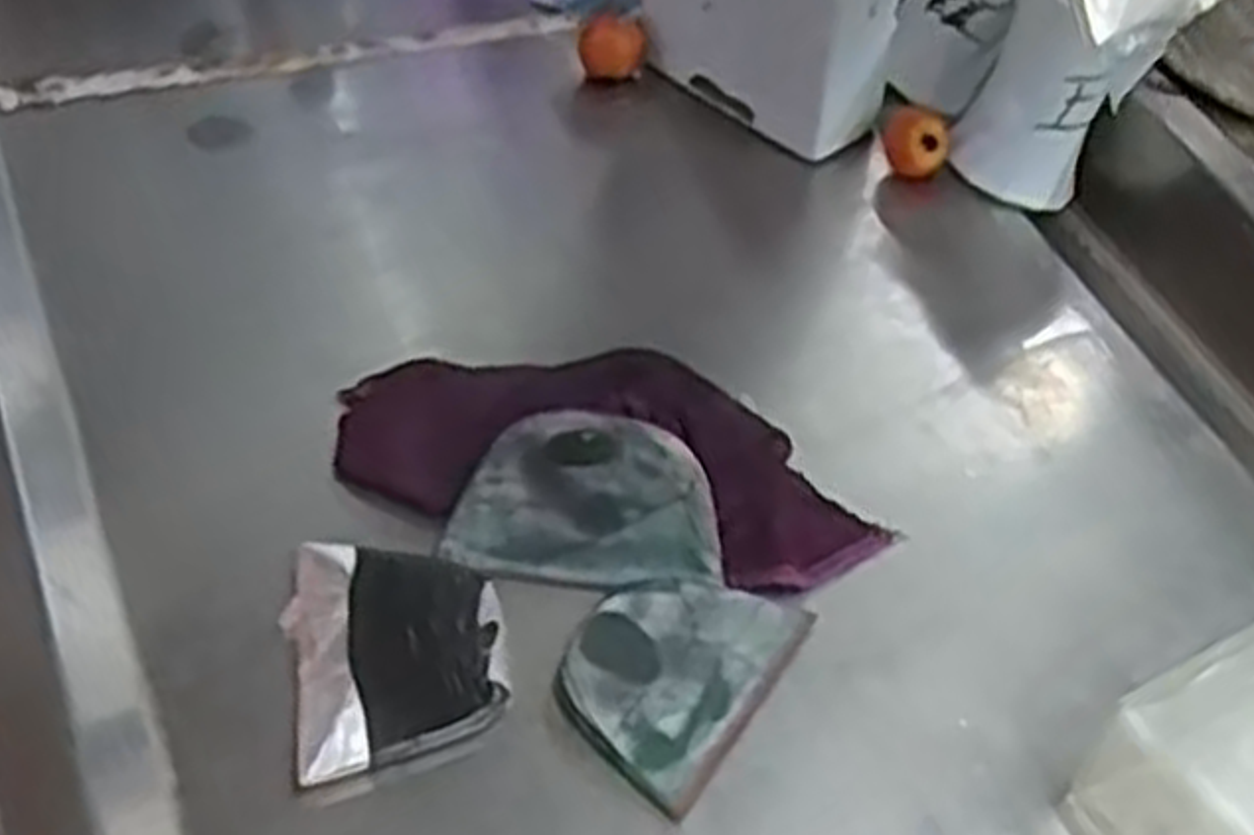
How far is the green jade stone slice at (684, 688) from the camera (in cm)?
44.4
